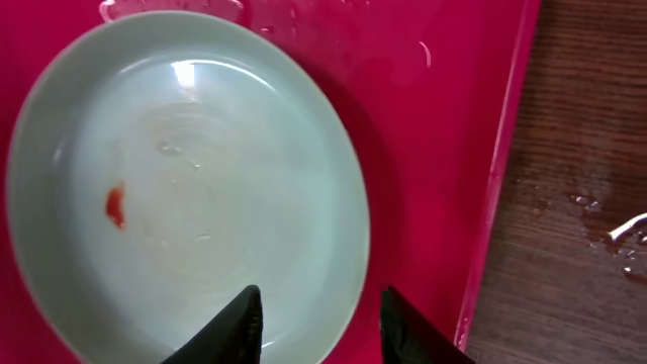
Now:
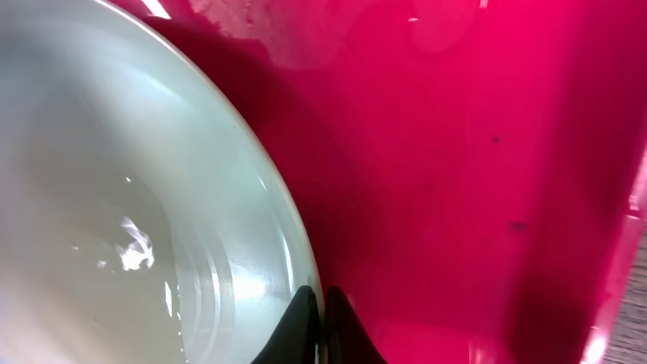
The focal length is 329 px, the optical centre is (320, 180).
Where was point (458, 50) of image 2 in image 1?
[414, 88]
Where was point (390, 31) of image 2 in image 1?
[377, 75]
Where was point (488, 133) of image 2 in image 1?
[429, 136]
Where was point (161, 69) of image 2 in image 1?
[237, 84]
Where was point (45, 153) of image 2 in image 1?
[144, 132]
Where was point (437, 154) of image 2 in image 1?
[400, 147]
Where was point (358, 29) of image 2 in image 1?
[359, 72]
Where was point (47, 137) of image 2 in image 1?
[147, 121]
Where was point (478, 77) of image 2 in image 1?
[424, 104]
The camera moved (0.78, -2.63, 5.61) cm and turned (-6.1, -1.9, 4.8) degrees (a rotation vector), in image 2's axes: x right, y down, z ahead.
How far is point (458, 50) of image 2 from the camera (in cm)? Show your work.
Match in image 1: (414, 88)
Lens distortion: small
With the camera's turn undone = (414, 88) rotated by (6.1, 1.9, -4.8) degrees = (420, 39)
Disparity in x = 420 - 458 = -38 px
Pixels from centre = 420 - 320 = 100 px
Depth = (focal length * move right - pixels from centre * move ahead) / disparity = (329 * 0.78 - 100 * 5.61) / (-38) = (256.62 - 561) / (-38) = -304.38 / (-38) = 8.0 cm
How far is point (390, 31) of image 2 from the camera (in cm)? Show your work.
Match in image 1: (377, 75)
Lens distortion: small
With the camera's turn undone = (377, 75) rotated by (6.1, 1.9, -4.8) degrees = (380, 29)
Disparity in x = 380 - 390 = -10 px
Pixels from centre = 380 - 320 = 60 px
Depth = (focal length * move right - pixels from centre * move ahead) / disparity = (329 * 0.78 - 60 * 5.61) / (-10) = (256.62 - 336.6) / (-10) = -79.98 / (-10) = 8.0 cm
